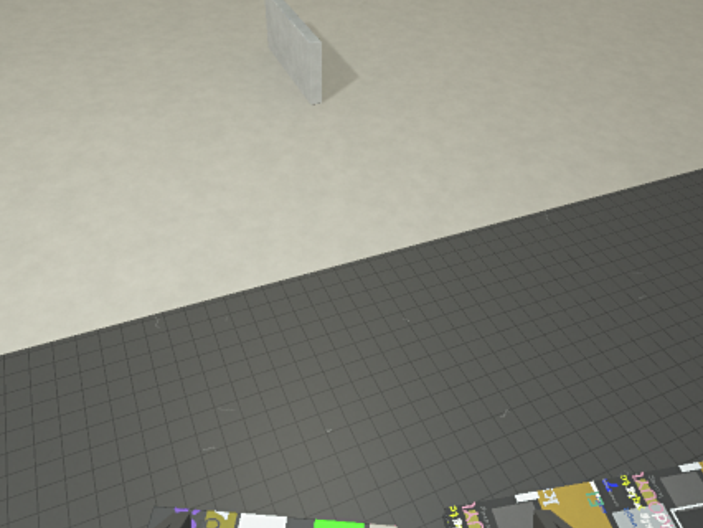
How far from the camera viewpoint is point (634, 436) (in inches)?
14.61

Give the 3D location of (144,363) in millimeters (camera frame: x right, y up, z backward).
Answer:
(-148, -71, -401)

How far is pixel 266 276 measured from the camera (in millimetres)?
1619

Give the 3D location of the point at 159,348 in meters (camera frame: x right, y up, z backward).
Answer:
(-0.140, -0.062, -0.411)

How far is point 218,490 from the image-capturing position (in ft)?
1.100

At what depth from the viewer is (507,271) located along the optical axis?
0.485m

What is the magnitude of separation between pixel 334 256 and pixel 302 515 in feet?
4.511

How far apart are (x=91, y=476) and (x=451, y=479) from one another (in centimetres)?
22.1

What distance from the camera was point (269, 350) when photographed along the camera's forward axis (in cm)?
41.4

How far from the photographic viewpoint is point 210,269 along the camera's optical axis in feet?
5.348

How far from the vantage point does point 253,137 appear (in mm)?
2148

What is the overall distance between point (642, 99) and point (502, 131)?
2.481 feet

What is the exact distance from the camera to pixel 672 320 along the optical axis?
45.0 centimetres

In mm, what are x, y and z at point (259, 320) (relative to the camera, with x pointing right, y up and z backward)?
(-71, -44, -434)

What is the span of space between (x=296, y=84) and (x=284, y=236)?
98.0 cm

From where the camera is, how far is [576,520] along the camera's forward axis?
1.045 ft
